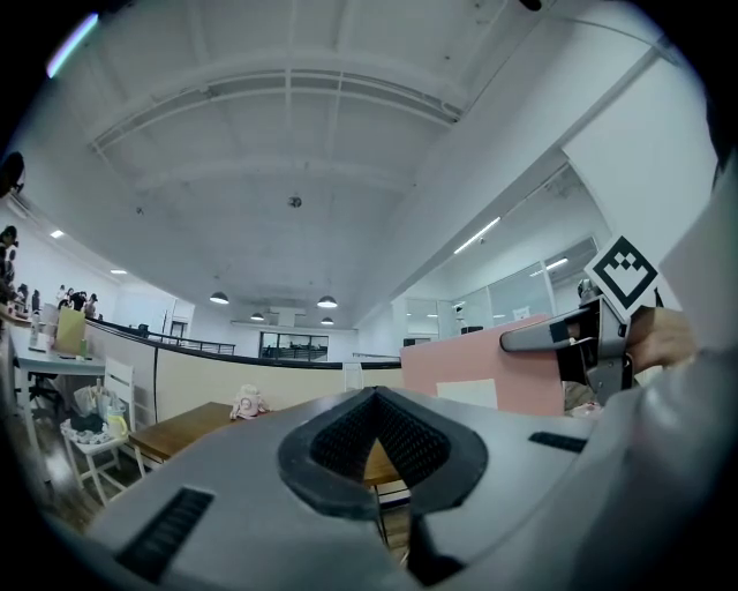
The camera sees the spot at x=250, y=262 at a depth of four hundred twenty-three centimetres.
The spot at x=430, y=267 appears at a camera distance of two hundred twenty-one centimetres.
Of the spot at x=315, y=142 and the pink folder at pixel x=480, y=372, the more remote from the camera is the spot at x=315, y=142.
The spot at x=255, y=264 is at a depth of four hundred thirty-five centimetres.
